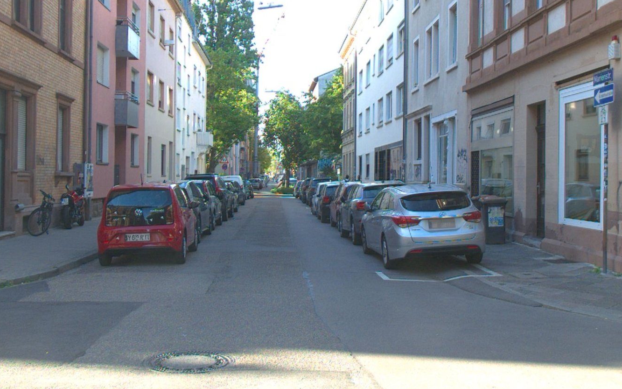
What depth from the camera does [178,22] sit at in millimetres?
45893

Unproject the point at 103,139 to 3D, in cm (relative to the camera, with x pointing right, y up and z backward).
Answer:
(-775, 193, -2795)

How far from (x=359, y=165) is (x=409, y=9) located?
796 inches

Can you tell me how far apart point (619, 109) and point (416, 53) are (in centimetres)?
1922

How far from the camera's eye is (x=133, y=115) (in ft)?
97.5

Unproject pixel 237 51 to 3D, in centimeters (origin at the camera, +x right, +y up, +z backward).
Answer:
(-762, 1413, -7778)

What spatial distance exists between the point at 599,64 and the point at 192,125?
148 ft

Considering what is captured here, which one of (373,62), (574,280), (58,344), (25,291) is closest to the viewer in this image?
(58,344)

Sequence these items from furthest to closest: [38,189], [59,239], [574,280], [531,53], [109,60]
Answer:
[109,60], [38,189], [59,239], [531,53], [574,280]

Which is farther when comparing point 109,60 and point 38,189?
point 109,60

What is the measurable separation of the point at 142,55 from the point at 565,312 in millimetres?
27990

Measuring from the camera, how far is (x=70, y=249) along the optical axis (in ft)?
52.1

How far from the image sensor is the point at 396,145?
1407 inches

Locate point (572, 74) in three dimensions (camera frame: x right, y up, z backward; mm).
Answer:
(5040, 2190, -14509)

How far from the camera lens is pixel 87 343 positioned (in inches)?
275

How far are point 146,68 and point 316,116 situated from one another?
1322 inches

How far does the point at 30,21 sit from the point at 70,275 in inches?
346

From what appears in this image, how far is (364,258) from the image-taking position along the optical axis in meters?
15.6

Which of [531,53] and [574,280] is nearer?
[574,280]

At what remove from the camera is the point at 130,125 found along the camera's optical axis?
30.8 meters

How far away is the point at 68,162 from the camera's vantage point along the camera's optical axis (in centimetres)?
2272

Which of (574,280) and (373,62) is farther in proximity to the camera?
(373,62)

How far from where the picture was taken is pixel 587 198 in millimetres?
15190
